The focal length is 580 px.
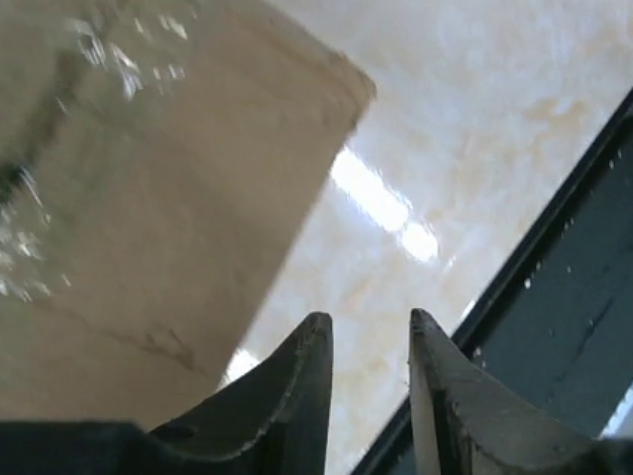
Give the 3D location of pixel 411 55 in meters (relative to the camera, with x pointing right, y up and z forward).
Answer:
(0.053, 0.101, 0.322)

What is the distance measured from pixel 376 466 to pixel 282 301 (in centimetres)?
11.2

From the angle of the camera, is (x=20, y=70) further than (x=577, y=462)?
Yes

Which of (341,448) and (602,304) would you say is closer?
(341,448)

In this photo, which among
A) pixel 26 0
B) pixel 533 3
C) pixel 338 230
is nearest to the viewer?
pixel 26 0

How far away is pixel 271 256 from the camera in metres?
0.195

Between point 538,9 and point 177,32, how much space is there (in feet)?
0.842

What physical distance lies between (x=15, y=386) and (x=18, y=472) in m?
0.156

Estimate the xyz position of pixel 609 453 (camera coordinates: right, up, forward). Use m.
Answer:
(0.017, -0.012, 0.031)

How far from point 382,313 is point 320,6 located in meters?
0.166

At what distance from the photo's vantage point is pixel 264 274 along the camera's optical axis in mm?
194

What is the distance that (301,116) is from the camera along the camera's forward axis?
19.7 cm

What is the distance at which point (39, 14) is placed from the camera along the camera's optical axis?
0.171 meters

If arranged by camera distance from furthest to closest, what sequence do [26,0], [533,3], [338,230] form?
[533,3] > [338,230] > [26,0]

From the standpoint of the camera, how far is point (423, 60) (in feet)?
1.067

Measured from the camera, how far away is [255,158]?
19.2 cm

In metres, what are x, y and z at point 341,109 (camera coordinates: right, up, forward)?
(0.009, 0.044, 0.200)

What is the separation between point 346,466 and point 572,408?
6.17 inches

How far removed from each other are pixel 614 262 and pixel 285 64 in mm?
282

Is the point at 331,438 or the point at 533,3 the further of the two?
the point at 533,3

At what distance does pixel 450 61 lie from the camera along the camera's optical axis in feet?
1.086

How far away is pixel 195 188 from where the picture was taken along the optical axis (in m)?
0.187

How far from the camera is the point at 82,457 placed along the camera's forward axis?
34mm
